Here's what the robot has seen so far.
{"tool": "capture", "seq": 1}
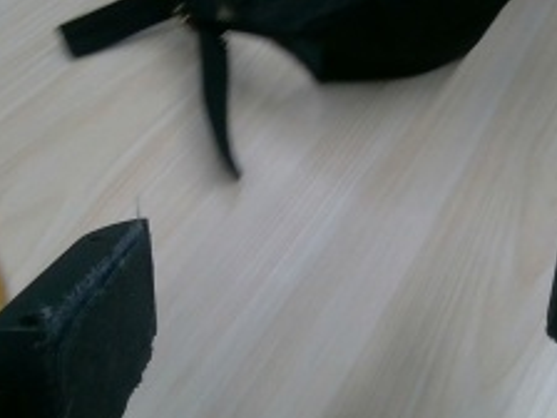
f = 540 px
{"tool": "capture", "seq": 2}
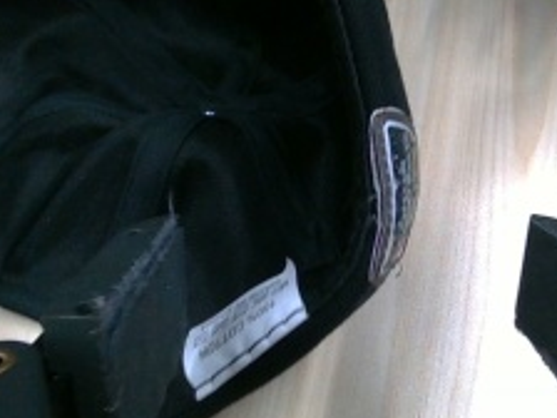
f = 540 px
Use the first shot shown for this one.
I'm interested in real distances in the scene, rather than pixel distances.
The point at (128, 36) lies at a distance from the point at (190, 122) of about 0.067 m.
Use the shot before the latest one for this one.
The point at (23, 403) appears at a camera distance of 0.067 m.
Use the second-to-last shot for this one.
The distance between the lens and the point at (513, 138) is 0.223 m.
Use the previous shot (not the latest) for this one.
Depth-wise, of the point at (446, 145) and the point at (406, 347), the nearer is the point at (406, 347).
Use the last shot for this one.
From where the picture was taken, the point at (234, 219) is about 0.192 m away.
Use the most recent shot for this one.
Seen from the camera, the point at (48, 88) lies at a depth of 0.222 m.
